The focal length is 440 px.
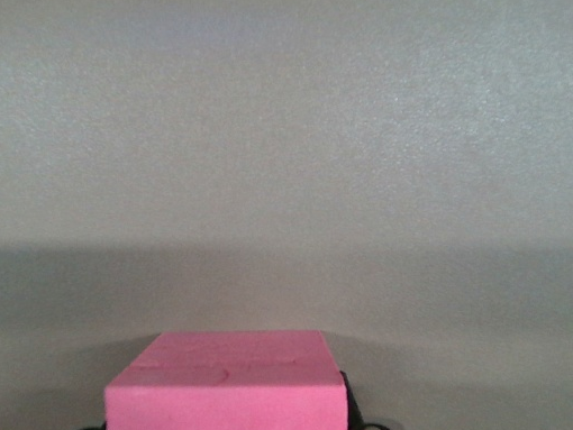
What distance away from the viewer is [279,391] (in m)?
0.102

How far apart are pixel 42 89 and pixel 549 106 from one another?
18.4 cm

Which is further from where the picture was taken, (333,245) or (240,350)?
(333,245)

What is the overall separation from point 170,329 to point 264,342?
0.040 metres

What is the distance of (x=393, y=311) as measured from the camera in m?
0.163

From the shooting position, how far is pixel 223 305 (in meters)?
0.161

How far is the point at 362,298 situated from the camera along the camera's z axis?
0.532 ft

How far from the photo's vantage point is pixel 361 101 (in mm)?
159

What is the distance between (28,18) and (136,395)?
13.8 cm

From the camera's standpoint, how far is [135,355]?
0.161m

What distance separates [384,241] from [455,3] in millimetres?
88

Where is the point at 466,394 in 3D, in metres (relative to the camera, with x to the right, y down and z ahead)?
(0.069, 0.069, 0.165)

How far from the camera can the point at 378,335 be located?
0.163m

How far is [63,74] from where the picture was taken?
0.155 metres

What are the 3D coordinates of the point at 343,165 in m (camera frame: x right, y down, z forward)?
(0.020, -0.018, 0.159)

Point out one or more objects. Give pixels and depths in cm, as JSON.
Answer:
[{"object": "pink cube", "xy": [226, 405], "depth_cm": 10.2}]

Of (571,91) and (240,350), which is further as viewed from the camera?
(571,91)
